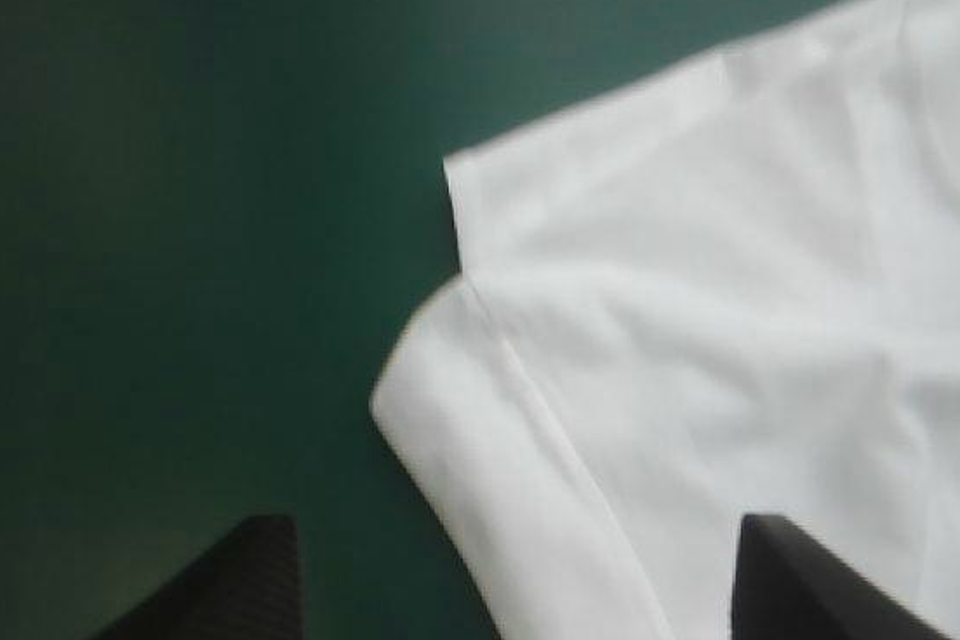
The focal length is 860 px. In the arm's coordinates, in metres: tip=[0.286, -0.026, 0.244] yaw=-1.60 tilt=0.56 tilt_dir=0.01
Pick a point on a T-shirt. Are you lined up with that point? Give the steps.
T-shirt: at (757, 287)
Spot straight below the gripper: (533, 545)
Error right in the image ≈ 0.079 m
Error up in the image ≈ 0.082 m
Image right, in the arm's axes = (cos(yaw), sin(yaw)) = (cos(-1.60), sin(-1.60)) = (-0.029, -1.000)
Image up, in the arm's axes = (-sin(yaw), cos(yaw)) = (1.000, -0.029)
Move = error right × image right + error up × image up = 0.079 × (-0.029, -1.000) + 0.082 × (1.000, -0.029) = (0.080, -0.081) m
Goal = tip + move = (0.286, -0.026) + (0.080, -0.081) = (0.366, -0.107) m
Length of the move = √(0.080² + (-0.081)²) = 0.114 m
Lined up (within 0.02 m)? 0.114 ≥ 0.02, so no
